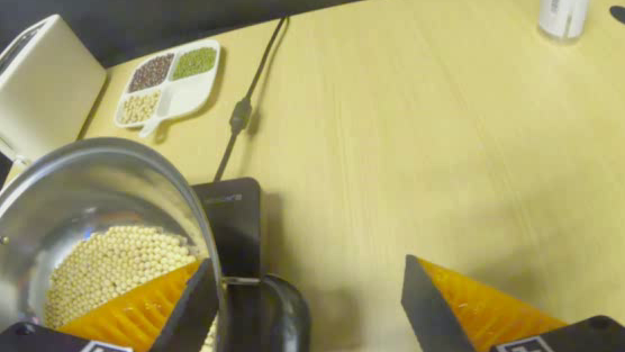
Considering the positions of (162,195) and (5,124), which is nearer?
(162,195)

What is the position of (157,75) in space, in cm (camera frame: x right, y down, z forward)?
(-22.9, -16.0, 47.6)

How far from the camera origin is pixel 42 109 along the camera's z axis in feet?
1.257

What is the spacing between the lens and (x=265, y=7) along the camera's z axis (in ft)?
1.601

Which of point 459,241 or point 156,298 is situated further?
point 459,241

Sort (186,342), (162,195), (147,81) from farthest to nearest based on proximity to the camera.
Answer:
(147,81)
(162,195)
(186,342)

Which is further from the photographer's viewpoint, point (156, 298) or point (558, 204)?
point (558, 204)

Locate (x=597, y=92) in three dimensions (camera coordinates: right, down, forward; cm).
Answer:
(31.4, -8.6, 29.4)

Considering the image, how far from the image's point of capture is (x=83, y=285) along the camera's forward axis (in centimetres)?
24.3

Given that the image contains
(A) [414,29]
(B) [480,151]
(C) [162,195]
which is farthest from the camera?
(A) [414,29]

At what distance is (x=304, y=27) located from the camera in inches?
19.02

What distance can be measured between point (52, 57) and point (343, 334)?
0.534 metres

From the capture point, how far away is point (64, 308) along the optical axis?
23.3 centimetres

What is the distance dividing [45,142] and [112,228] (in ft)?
0.847

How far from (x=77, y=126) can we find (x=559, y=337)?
58.3 cm

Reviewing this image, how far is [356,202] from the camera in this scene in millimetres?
318

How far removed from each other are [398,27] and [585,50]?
256 mm

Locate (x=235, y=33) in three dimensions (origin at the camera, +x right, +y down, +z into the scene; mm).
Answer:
(-123, -253, 519)

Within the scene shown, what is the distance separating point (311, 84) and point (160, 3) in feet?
0.953

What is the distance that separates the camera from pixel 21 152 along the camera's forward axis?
385 millimetres

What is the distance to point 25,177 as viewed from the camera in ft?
0.747

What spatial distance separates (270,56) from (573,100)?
38.8cm

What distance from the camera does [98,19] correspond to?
459mm
